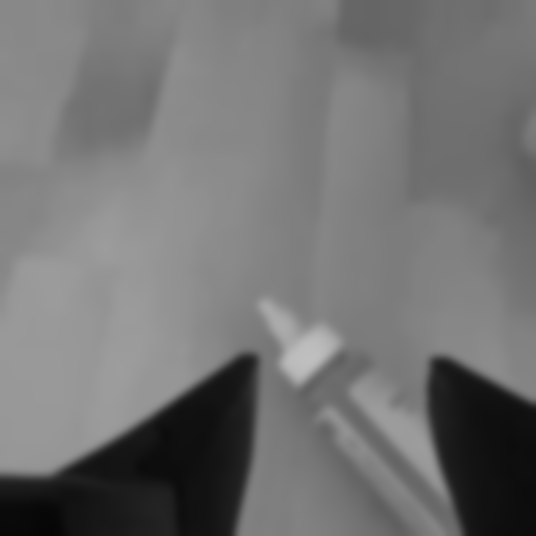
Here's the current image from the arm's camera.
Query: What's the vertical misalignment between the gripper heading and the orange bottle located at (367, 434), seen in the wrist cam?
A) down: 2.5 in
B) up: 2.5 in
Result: A
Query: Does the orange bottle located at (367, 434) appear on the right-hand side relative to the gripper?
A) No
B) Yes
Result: B
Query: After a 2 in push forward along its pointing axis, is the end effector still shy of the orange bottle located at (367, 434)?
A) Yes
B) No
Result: A
